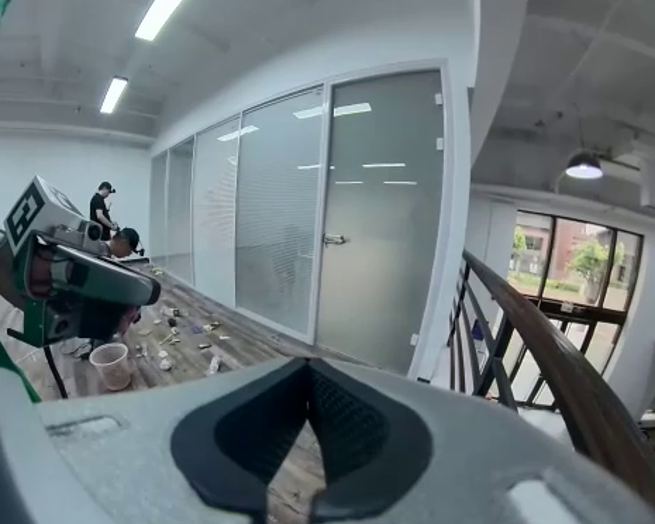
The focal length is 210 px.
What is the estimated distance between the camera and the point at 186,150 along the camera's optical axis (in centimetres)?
262.9

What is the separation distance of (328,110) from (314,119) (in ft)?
0.488

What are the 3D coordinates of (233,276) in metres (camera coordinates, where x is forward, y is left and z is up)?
(2.376, 1.110, -0.183)

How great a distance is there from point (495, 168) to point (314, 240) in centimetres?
354.5

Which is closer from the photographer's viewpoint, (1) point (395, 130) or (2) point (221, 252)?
(1) point (395, 130)

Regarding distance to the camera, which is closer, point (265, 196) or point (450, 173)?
point (450, 173)

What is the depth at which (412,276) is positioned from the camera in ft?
4.827

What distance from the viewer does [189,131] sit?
2536mm

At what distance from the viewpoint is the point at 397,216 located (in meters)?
1.453

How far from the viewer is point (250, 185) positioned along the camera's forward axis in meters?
2.049

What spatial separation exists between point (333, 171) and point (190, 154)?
242.6 cm

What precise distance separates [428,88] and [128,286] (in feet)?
6.029

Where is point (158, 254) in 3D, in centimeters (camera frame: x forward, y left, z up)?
(360.1, 342.7, 12.5)

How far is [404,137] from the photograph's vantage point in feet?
4.360

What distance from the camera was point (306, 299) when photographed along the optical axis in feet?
6.288

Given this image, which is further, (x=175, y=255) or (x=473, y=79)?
(x=175, y=255)

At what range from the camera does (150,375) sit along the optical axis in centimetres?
116.9
